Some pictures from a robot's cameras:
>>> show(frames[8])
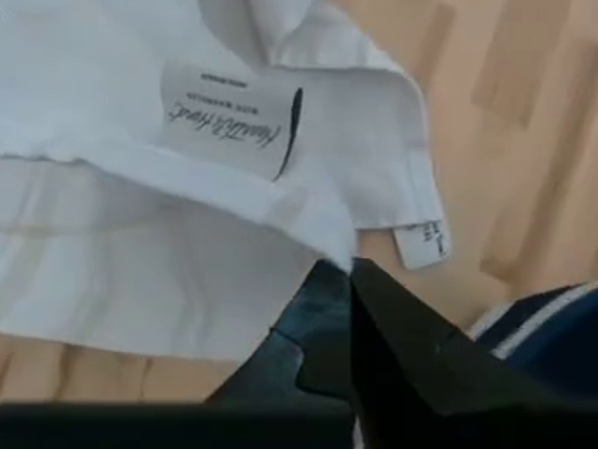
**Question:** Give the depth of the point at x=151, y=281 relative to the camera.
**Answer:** About 34.3 cm

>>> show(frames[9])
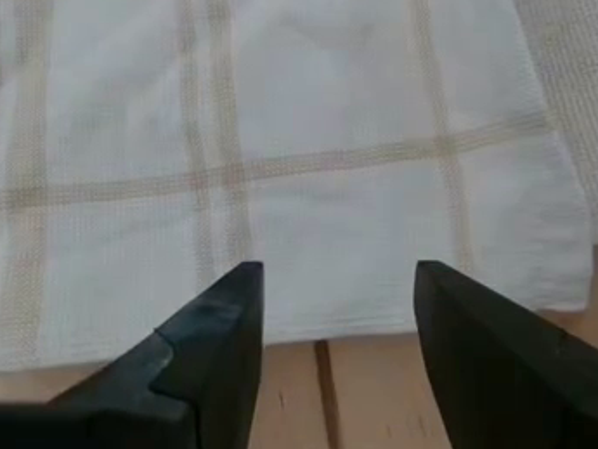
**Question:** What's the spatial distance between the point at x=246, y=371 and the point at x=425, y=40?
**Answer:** About 13.7 cm

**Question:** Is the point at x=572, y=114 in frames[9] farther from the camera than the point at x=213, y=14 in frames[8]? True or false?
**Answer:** False

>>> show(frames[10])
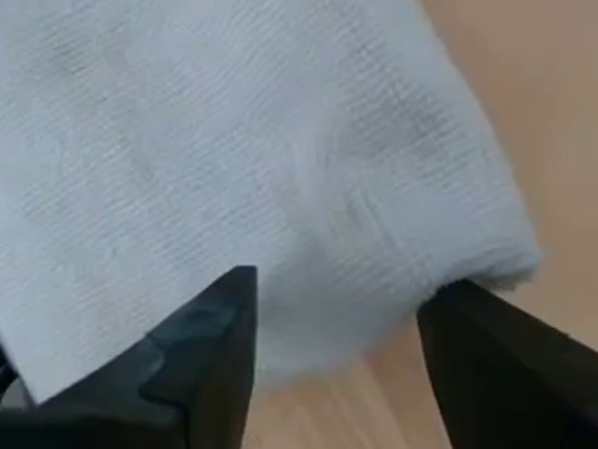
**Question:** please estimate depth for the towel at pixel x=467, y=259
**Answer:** About 11.6 cm

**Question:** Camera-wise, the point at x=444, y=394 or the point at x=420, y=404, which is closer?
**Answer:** The point at x=444, y=394

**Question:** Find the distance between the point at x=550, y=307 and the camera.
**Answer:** About 16.2 cm

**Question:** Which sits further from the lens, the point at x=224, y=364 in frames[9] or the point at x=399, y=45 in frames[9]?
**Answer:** The point at x=399, y=45 in frames[9]

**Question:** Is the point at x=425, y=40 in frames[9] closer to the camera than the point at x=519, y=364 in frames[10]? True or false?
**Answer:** False

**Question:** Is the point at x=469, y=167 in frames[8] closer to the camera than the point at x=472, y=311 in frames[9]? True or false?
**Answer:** False

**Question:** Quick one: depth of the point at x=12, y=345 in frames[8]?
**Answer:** About 33.4 cm

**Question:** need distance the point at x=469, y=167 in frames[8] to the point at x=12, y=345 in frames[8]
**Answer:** About 30.8 cm

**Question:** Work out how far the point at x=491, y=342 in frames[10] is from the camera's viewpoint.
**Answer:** About 7.8 cm

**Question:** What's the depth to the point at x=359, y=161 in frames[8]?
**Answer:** About 36.1 cm

